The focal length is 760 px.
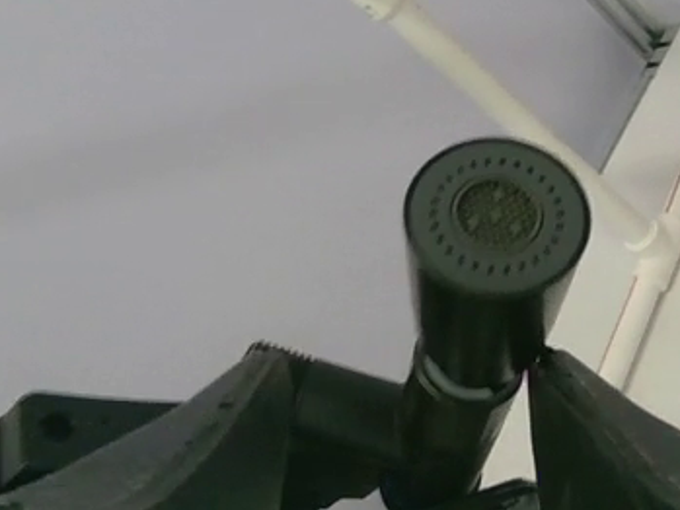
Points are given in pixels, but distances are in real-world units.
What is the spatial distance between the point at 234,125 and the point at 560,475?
25.09 inches

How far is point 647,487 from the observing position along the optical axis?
0.253 ft

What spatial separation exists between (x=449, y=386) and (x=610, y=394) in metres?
0.046

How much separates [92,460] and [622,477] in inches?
2.46

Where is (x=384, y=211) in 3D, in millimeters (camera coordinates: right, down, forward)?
(48, -45, 786)

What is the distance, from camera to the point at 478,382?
148 millimetres

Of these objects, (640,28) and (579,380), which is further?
(640,28)

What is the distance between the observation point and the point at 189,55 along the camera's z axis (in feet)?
2.306

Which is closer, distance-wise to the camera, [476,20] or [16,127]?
[16,127]

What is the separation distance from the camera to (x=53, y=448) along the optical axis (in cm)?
18.2

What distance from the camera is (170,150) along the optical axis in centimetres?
70.3

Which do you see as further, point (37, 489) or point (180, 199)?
point (180, 199)

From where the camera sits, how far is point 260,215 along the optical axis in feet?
2.420

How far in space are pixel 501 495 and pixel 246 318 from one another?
0.575 meters

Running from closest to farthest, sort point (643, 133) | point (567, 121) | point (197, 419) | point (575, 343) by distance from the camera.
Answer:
point (197, 419)
point (575, 343)
point (643, 133)
point (567, 121)

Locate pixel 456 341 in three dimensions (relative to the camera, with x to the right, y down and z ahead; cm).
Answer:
(2.0, 1.5, 13.1)

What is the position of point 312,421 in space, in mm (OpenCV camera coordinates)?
(-6, 41, 188)

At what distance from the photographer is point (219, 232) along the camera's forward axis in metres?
0.723

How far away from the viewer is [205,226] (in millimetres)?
718

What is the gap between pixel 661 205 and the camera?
27.91 inches

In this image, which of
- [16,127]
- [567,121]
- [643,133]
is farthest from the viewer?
[567,121]

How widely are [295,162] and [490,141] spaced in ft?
2.081

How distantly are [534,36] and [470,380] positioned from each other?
77.7 centimetres
